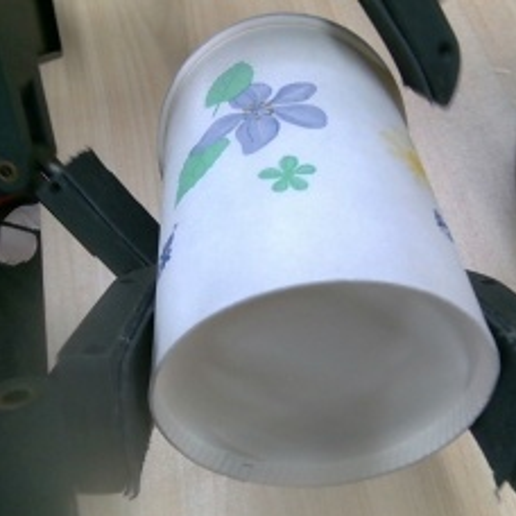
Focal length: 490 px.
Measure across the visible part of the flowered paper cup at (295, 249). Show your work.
Actual size: about 4.2 cm
Edges: (160, 244), (458, 255)
Size in the image = sqrt((458 - 160)^2 + (255 - 244)^2) = 298 px
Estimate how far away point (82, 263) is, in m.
0.197
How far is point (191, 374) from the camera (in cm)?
6.4
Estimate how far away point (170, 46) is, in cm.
22.0
